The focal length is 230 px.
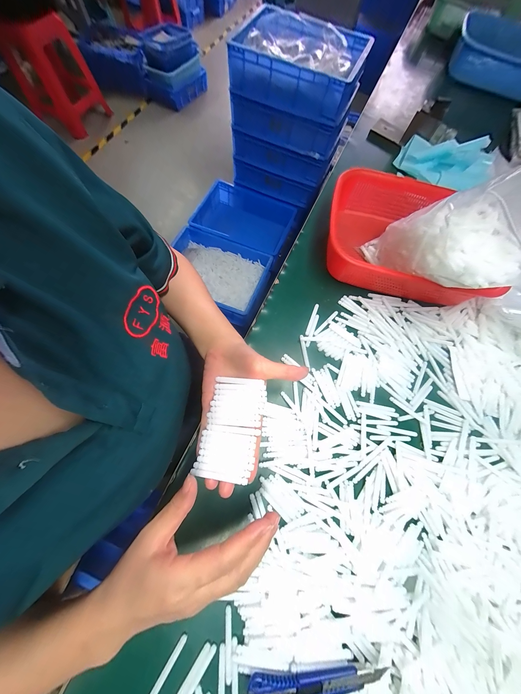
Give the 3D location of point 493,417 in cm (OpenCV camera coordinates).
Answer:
(35.3, 10.6, 34.3)

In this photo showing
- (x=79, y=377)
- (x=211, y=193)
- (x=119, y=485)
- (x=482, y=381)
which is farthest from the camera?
(x=211, y=193)

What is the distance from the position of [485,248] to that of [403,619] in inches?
17.09

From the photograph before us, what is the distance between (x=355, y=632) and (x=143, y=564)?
25.1 centimetres

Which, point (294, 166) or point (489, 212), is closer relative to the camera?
point (489, 212)

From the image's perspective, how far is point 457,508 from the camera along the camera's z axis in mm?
292

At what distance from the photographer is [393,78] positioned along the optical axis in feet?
2.014

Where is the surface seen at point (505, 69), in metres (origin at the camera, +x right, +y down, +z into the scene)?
(0.629, -0.712, 0.582)

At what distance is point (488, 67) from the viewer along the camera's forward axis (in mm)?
596

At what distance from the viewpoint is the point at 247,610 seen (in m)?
0.249

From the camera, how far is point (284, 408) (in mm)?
324

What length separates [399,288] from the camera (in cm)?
36.7

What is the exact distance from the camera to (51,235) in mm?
152

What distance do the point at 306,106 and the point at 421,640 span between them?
1.220 metres

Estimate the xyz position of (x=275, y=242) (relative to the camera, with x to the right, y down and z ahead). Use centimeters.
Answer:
(7.6, -51.8, 112.6)

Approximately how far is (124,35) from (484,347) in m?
2.629

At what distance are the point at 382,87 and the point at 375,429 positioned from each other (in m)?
0.902

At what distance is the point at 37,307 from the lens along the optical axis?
0.483 ft

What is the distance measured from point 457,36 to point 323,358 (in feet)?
3.350

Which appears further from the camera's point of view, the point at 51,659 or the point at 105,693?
the point at 105,693

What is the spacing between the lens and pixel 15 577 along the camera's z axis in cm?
14.8

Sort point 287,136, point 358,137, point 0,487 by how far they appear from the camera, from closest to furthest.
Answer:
point 0,487, point 358,137, point 287,136

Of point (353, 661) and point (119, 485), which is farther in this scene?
point (353, 661)
